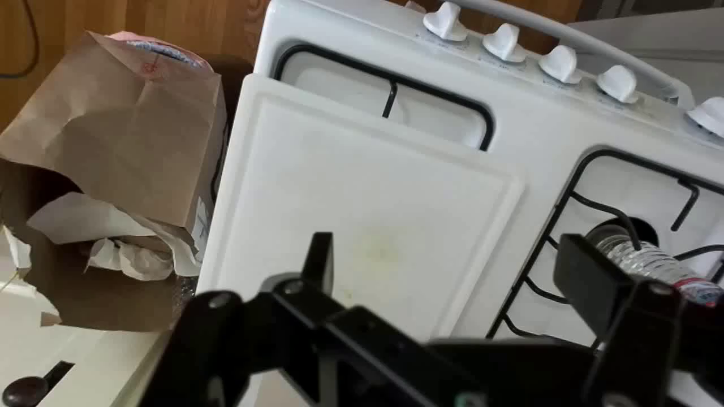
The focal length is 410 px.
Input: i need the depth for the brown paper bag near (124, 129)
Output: 55.3 cm.
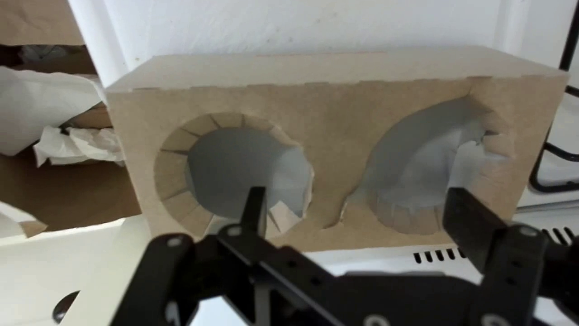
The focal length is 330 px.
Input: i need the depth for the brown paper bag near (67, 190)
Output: 48.3 cm.
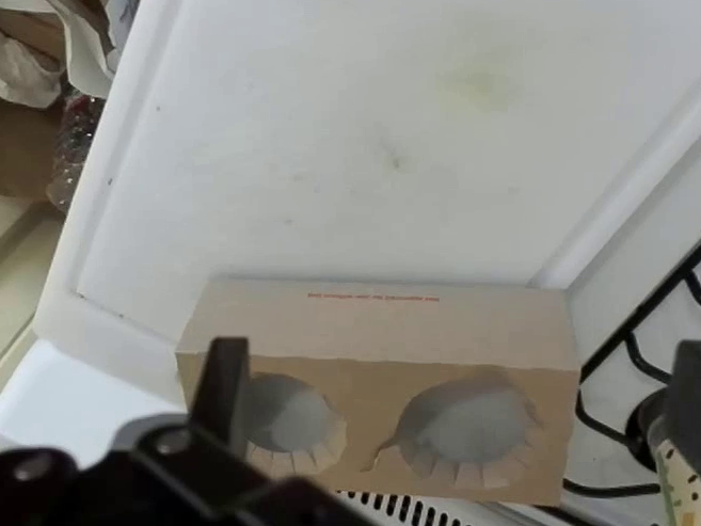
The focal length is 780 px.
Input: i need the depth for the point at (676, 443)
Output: 16.1 cm.
